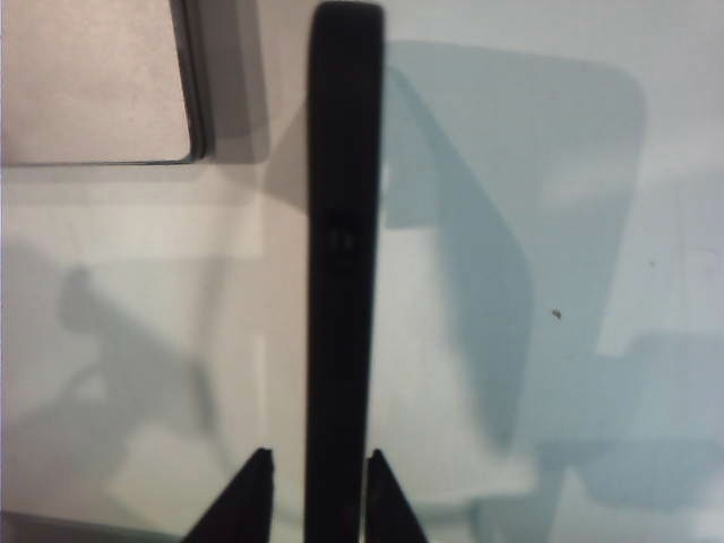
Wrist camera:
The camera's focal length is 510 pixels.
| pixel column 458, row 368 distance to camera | 16.7 cm |
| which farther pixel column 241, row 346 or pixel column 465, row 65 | pixel column 241, row 346 |
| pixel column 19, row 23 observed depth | 13.5 cm |
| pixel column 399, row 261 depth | 15.9 cm |
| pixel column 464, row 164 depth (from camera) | 14.6 cm |
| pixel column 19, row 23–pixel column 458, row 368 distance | 15.9 cm |
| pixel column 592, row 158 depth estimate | 14.0 cm |
